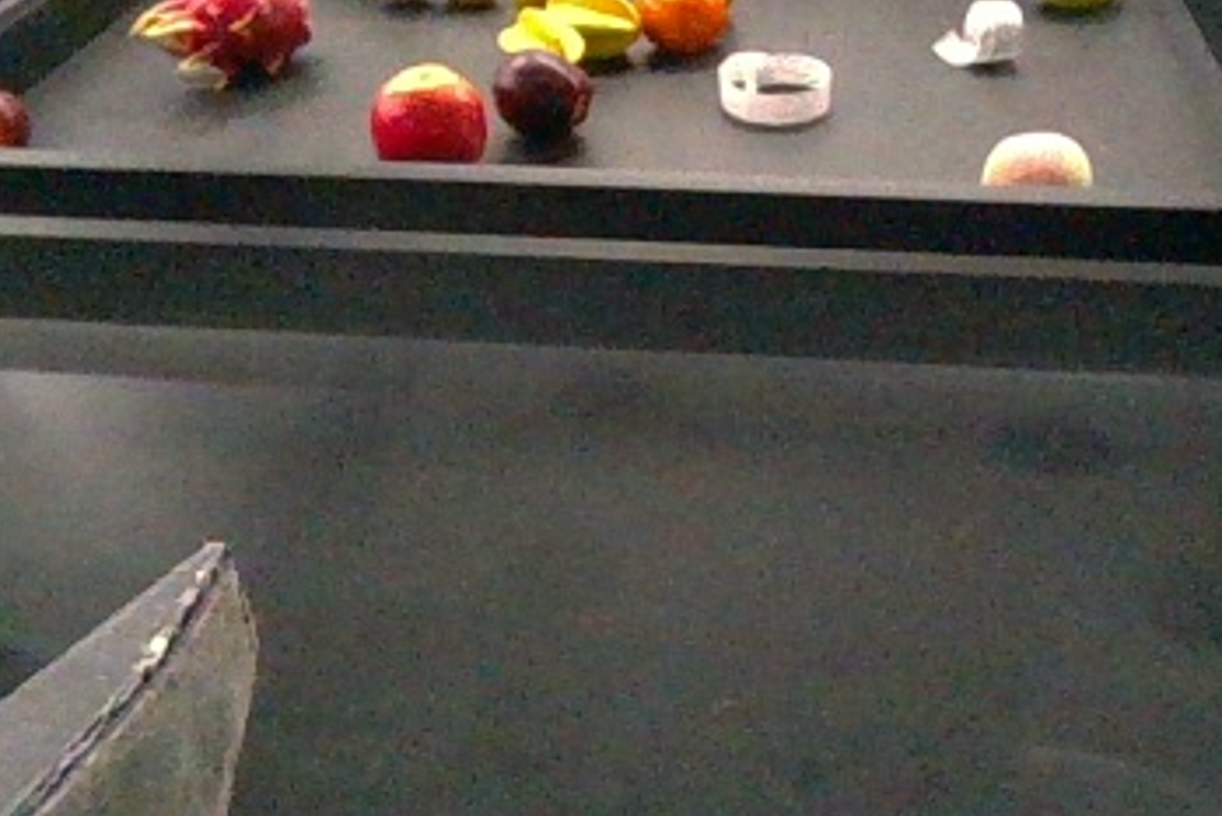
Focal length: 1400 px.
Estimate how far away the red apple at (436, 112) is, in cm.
107.5
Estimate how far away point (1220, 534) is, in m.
0.750
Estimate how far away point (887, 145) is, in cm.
115.5
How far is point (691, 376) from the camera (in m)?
0.883
